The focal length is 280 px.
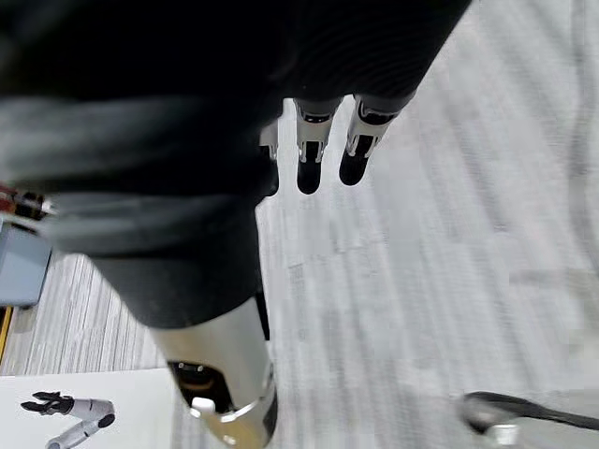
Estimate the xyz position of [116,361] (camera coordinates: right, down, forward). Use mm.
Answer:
(-660, 482, 1065)

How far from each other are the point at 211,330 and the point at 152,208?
0.035 metres

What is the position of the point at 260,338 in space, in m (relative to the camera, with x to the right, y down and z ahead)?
(-0.010, 0.033, 0.088)

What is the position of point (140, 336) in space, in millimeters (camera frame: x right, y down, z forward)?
(-544, 370, 1022)

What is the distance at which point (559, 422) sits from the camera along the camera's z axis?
1.150 ft

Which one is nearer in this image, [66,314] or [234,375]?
[234,375]

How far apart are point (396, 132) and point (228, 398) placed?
69.3cm

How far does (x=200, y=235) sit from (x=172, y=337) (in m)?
0.030

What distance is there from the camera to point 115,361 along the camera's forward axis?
106.9 centimetres

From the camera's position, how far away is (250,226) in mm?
71

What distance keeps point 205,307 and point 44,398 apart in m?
0.894

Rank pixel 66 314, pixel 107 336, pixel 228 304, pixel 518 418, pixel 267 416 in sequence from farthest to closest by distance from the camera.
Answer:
pixel 66 314 > pixel 107 336 > pixel 518 418 > pixel 267 416 > pixel 228 304

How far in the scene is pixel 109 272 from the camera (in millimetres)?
64

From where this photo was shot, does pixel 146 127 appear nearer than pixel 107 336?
Yes

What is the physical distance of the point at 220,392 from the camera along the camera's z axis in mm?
82

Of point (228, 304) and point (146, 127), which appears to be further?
point (228, 304)

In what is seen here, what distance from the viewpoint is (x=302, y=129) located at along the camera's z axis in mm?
138

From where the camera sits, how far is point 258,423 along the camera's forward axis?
0.317 ft

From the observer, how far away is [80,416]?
0.668m

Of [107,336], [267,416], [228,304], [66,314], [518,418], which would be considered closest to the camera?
[228,304]

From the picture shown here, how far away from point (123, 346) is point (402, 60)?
129.2 cm

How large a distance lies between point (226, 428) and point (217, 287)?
0.056m

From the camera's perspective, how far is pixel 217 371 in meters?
0.079
